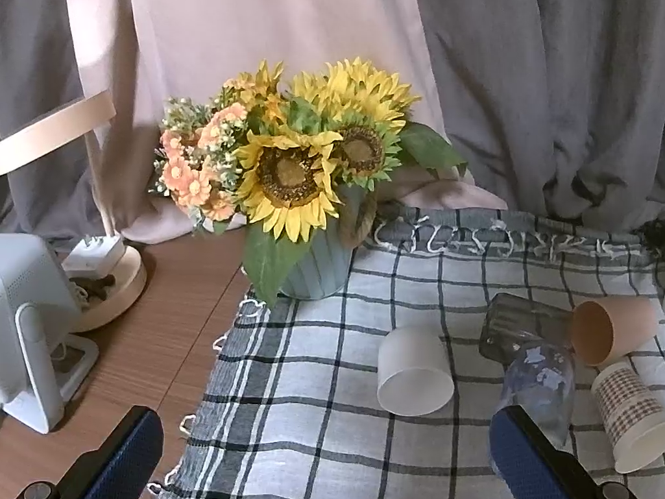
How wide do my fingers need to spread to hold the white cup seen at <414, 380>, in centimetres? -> approximately 6.2 centimetres
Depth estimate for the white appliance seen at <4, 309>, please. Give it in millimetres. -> approximately 284 millimetres
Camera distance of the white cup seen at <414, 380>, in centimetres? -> approximately 32.7 centimetres
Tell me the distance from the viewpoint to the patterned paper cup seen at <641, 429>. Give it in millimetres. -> approximately 244 millimetres
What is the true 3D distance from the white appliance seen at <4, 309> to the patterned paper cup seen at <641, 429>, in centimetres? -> approximately 57.8 centimetres
